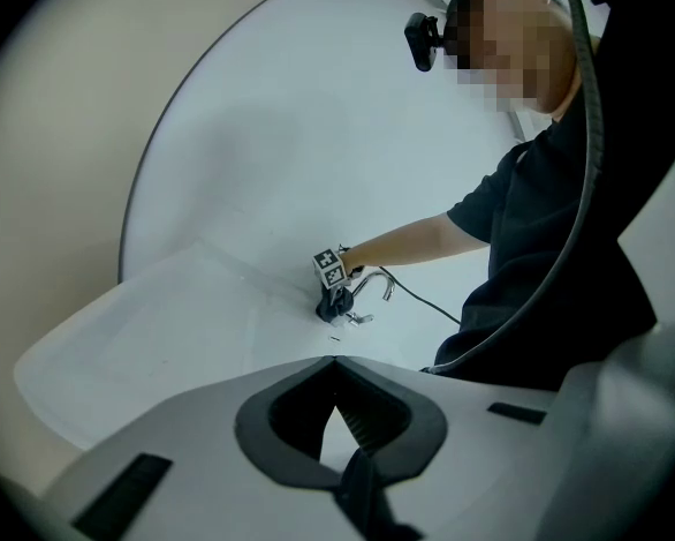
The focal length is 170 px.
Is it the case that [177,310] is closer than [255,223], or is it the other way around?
[177,310]

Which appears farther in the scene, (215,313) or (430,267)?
(430,267)

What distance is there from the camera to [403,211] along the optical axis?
657mm

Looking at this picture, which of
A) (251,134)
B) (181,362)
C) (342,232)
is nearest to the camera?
(181,362)

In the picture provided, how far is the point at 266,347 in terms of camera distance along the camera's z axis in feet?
1.469

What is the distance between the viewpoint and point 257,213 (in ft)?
1.549

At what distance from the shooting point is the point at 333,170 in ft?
1.685

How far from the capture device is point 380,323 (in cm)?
78.9

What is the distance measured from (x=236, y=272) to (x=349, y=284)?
0.336 m

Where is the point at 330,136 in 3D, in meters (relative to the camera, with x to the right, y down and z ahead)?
(-0.022, -0.426, 0.474)

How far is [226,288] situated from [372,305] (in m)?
0.559

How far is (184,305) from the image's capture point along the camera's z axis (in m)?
0.363

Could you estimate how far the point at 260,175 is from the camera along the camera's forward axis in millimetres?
443

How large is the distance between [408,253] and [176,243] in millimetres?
648

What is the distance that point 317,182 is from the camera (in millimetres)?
509

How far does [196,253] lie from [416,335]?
1.095 m

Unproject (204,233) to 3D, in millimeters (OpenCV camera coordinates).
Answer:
(-384, -107, 424)

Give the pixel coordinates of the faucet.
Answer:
(391, 287)
